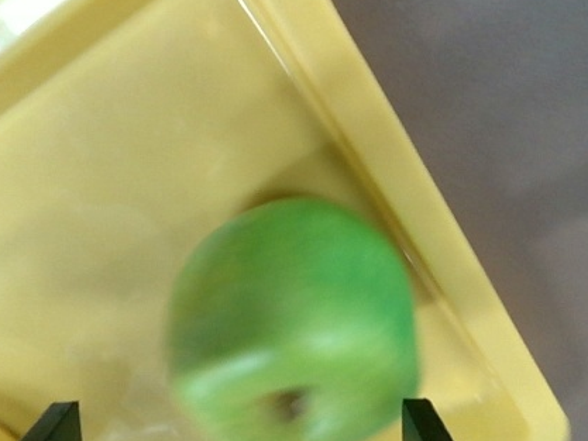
The distance between the lens and the point at (181, 352) is 7 inches.
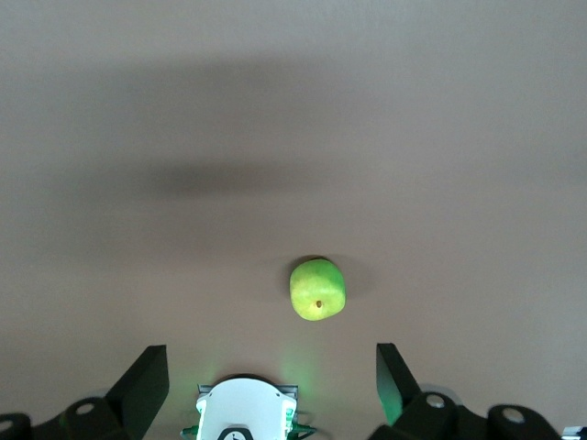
The distance between the lens and the point at (445, 288) is 21 inches.
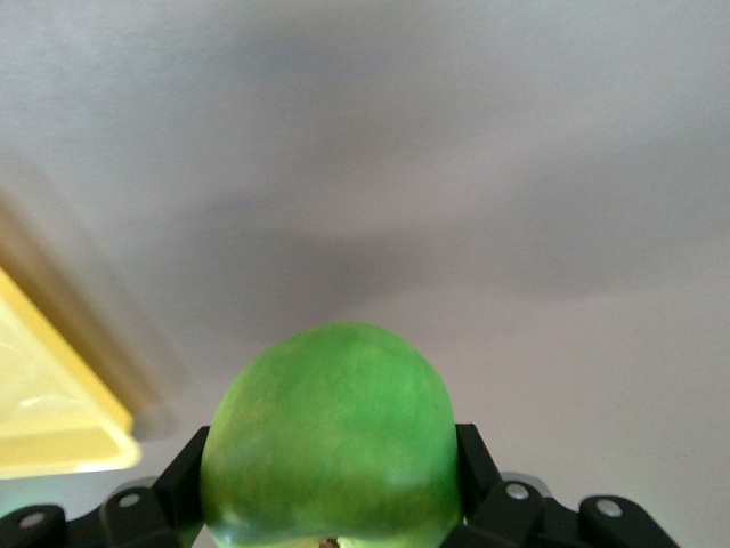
The distance between the lens and the point at (246, 521) is 4 inches.
